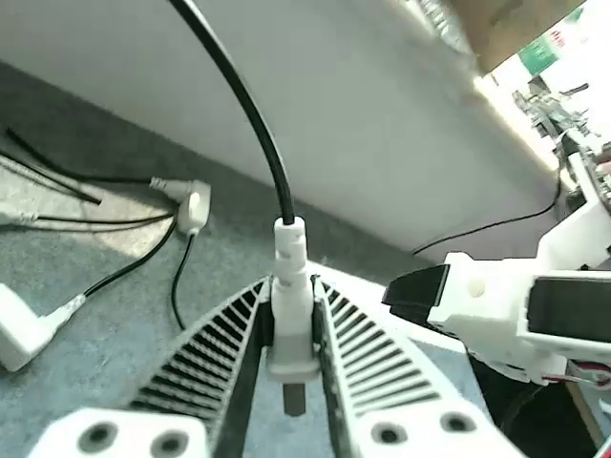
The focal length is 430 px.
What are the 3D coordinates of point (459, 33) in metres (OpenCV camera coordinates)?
(0.148, -0.189, 0.418)

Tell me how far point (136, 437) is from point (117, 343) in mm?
288

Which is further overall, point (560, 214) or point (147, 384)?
point (560, 214)

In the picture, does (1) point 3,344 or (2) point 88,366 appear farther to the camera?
(2) point 88,366

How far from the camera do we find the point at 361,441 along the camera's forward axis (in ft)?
0.233

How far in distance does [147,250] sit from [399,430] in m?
0.355

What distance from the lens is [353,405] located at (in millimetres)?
83

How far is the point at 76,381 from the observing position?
29.6 centimetres

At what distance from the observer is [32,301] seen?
305 mm

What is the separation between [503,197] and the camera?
661 mm

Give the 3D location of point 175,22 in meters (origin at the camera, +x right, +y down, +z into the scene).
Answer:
(-0.116, -0.184, 0.384)

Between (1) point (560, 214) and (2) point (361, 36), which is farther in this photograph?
(1) point (560, 214)

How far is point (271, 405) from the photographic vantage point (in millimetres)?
388

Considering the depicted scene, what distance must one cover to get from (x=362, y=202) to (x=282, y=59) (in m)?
0.262

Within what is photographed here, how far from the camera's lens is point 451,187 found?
0.623m

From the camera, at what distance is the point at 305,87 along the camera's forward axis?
45.8 centimetres

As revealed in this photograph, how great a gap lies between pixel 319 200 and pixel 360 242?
0.095 meters
